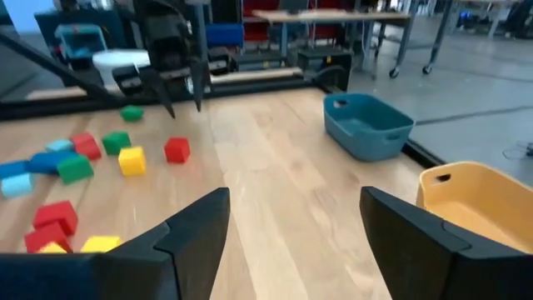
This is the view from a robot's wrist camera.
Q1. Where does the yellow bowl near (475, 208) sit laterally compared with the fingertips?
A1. Best guess: 24.3 centimeters right.

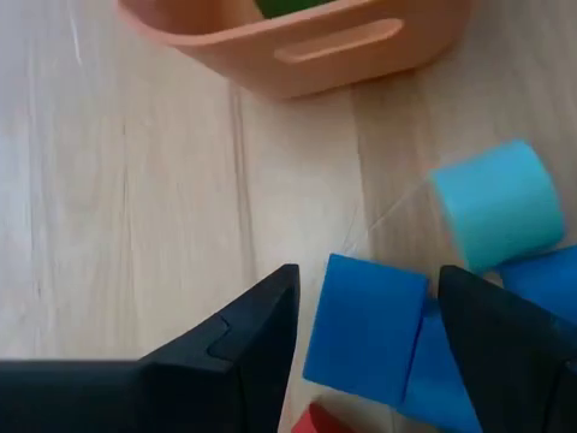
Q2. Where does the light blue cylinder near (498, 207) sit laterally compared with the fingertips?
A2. Best guess: 3.8 centimeters right.

